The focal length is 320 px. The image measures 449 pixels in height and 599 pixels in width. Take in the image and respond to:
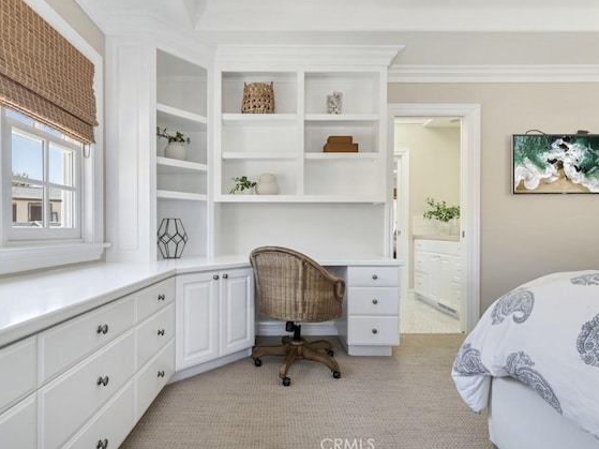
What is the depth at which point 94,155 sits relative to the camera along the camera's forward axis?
2060mm

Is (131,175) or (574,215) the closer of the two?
(131,175)

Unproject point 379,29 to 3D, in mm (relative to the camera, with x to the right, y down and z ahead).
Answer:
(591, -1445, 2431)

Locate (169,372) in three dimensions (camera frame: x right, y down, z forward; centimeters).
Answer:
(-76, 86, 186)

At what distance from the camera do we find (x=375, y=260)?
245cm

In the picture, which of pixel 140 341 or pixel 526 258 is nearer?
pixel 140 341

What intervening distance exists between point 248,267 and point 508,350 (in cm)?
160

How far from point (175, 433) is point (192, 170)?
1811 mm

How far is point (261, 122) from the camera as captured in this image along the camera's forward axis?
276cm

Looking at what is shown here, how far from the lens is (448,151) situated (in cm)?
481

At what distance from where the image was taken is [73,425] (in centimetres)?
101

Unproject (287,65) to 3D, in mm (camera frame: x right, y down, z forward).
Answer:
(-99, -1273, 2602)

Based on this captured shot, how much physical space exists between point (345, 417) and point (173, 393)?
3.28 ft

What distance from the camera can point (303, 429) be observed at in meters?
1.60

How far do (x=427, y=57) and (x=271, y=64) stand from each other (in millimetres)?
1316

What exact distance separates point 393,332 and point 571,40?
267 cm

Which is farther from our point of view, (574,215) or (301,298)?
(574,215)

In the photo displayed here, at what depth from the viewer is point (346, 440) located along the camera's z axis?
1.53 m

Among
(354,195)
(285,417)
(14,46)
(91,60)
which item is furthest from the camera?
(354,195)

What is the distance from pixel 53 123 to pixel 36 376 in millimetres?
1277

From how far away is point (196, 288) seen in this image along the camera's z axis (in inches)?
79.2

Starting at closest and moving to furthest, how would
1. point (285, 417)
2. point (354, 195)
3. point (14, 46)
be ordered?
point (14, 46) < point (285, 417) < point (354, 195)

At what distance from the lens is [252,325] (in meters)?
2.34
